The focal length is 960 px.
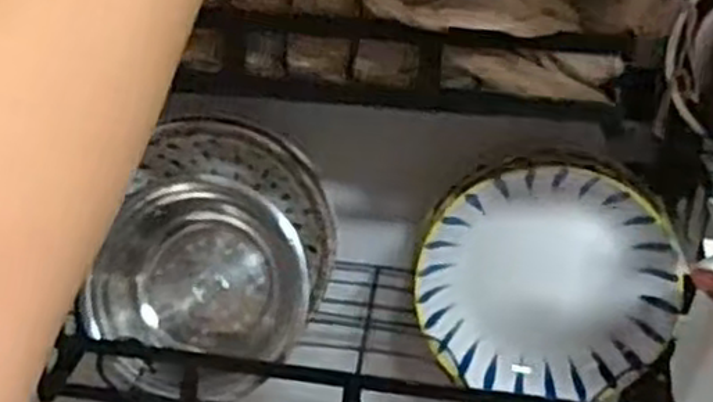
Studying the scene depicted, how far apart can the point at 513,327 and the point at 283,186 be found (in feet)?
0.630

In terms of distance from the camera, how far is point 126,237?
669 mm

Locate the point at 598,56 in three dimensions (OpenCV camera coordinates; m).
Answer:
(0.131, -0.078, 0.516)

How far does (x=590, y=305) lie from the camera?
26.13 inches

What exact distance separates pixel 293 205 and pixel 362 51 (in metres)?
0.162

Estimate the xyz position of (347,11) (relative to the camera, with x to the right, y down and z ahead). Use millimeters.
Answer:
(-5, -109, 549)

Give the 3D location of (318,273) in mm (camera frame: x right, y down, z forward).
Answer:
(-26, 50, 657)

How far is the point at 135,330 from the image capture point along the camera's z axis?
0.662 m

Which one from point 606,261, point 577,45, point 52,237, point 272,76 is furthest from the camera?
point 606,261

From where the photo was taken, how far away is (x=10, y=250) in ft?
0.657

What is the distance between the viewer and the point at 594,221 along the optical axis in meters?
0.647

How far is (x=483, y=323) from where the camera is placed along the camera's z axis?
682mm

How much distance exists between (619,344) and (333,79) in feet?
0.915

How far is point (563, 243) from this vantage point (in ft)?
2.159

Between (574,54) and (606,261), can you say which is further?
(606,261)

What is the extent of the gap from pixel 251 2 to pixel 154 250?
215mm

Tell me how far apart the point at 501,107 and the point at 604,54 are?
0.243ft

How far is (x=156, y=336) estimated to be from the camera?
26.28 inches

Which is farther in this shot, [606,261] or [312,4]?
[606,261]

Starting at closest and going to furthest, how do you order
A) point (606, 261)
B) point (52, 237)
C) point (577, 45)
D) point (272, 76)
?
point (52, 237) → point (577, 45) → point (272, 76) → point (606, 261)

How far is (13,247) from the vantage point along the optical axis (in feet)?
0.659

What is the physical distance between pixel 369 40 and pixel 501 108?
0.089 meters
